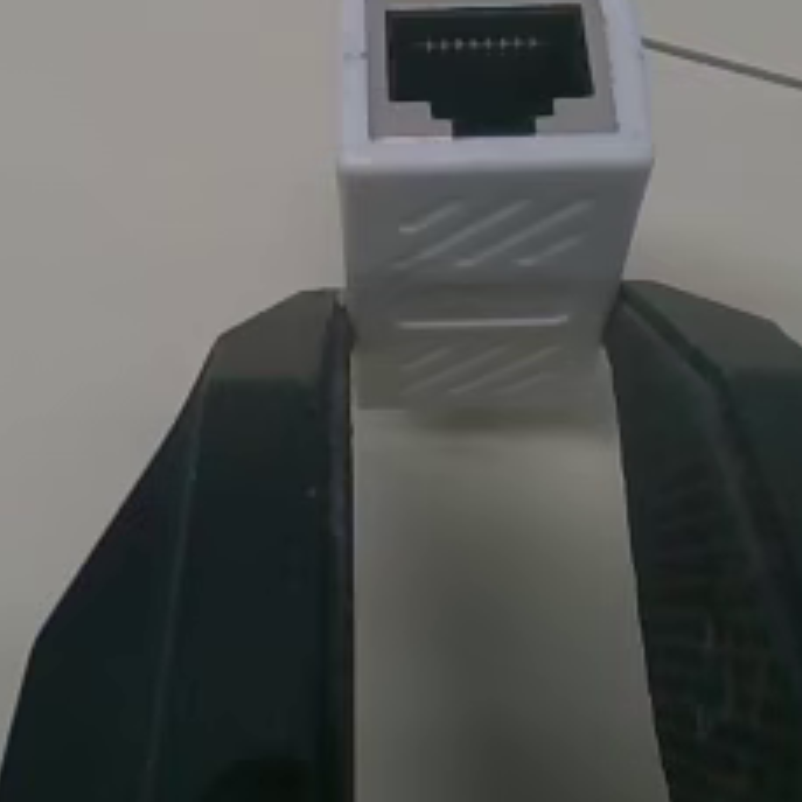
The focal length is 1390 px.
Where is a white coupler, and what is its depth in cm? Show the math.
Pixel: (485, 201)
Opposite edges: (341, 189), (646, 189)
Apparent span = 646 - 341 = 305 px
Physical span ~ 2.0 cm
Depth = focal length * physical span / apparent span = 1390 * 2.0 / 305 = 9.1 cm
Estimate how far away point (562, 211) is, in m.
0.09
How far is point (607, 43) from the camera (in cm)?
9.3
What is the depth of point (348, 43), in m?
0.09
